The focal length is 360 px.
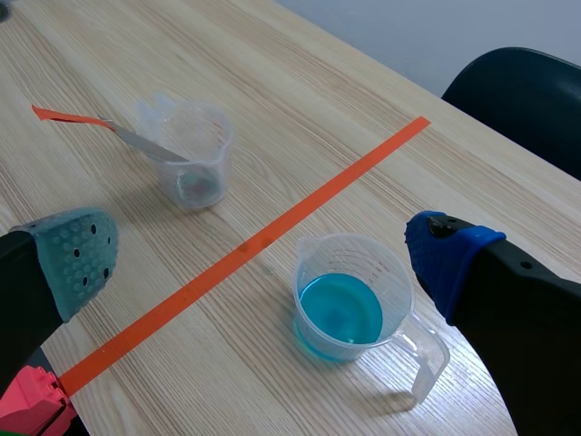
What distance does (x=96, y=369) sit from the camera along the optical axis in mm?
303

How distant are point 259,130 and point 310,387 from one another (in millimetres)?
329

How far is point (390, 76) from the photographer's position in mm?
585

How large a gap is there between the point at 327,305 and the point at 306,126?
10.85 inches

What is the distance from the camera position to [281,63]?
0.584m

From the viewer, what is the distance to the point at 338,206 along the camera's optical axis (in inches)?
16.70

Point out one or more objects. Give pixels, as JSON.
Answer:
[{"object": "spatula", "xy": [110, 124]}]

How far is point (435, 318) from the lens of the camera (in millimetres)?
354

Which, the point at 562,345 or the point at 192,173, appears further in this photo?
the point at 192,173

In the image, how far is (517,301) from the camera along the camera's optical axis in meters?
0.073

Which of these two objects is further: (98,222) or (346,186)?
(346,186)

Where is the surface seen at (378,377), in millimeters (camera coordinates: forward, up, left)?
(317, -146, -74)

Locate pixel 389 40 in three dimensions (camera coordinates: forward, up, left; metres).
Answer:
(1.011, 0.503, -0.269)

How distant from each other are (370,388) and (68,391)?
0.257 m

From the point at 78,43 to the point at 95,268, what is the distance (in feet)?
2.093

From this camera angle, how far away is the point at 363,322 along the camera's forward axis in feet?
1.039

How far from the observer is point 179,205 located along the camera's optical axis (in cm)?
40.1

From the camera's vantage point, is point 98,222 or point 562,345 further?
point 98,222
